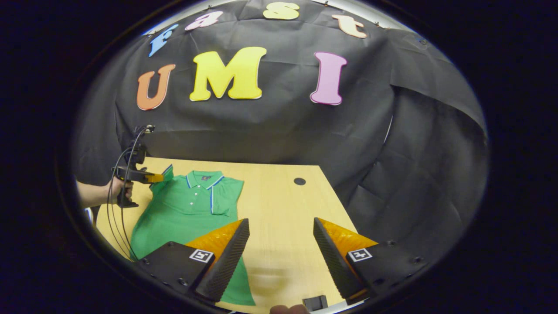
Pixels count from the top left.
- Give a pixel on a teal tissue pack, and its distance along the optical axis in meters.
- I don't see the teal tissue pack anywhere in the frame.
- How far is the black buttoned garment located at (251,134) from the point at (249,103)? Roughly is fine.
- I can't spot any black buttoned garment.
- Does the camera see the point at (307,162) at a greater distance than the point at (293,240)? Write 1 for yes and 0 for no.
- 1
